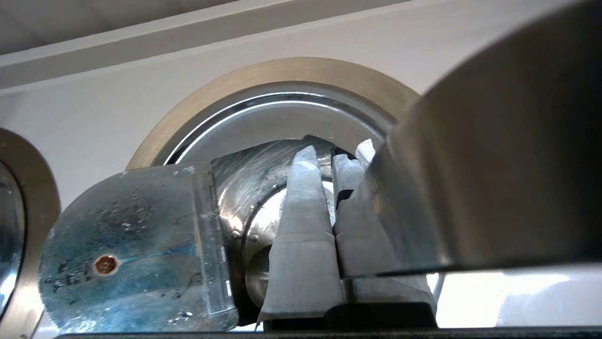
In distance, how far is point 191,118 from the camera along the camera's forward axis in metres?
0.271

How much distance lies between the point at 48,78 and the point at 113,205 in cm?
22.3

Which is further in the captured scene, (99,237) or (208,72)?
(208,72)

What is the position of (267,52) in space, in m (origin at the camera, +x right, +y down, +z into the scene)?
(-0.034, -0.110, 0.281)

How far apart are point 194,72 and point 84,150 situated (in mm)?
126

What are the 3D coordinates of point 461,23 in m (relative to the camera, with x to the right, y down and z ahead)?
(0.135, -0.126, 0.257)

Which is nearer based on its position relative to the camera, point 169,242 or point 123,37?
point 169,242

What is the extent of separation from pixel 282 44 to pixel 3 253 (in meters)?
0.296

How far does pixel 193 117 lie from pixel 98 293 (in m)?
0.156

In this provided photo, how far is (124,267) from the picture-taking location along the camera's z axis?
174 millimetres

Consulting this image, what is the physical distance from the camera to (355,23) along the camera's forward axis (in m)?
0.272

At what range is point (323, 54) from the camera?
0.892ft

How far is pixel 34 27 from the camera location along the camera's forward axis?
274 millimetres

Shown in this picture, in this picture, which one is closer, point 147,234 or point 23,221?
point 147,234

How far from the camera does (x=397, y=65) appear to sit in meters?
0.255

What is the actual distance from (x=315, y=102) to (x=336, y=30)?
0.075m

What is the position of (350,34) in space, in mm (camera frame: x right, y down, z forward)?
(42, -121, 269)

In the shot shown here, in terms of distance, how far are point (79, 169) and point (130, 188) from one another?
0.128 metres

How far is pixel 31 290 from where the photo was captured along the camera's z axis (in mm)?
243

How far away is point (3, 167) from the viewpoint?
0.288 meters

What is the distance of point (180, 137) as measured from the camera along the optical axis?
0.267 m
